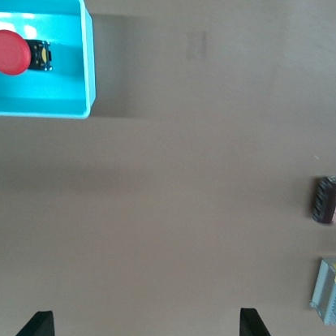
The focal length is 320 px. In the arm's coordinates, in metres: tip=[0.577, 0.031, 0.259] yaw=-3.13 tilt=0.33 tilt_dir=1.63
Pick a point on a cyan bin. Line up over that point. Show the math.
Cyan bin: pixel (89, 65)
Spot straight below the gripper: (157, 161)
Error right in the image ≈ -0.063 m
Error up in the image ≈ 0.119 m
Image right, in the arm's axes = (cos(yaw), sin(yaw)) = (cos(-3.13), sin(-3.13)) = (-1.000, -0.012)
Image up, in the arm's axes = (-sin(yaw), cos(yaw)) = (0.012, -1.000)
Move = error right × image right + error up × image up = -0.063 × (-1.000, -0.012) + 0.119 × (0.012, -1.000) = (0.064, -0.118) m
New position = tip + move = (0.577, 0.031) + (0.064, -0.118) = (0.641, -0.087) m
Length of the move = √(0.064² + (-0.118)²) = 0.134 m
Lined up before the move (within 0.02 m)? 0.134 ≥ 0.02, so no
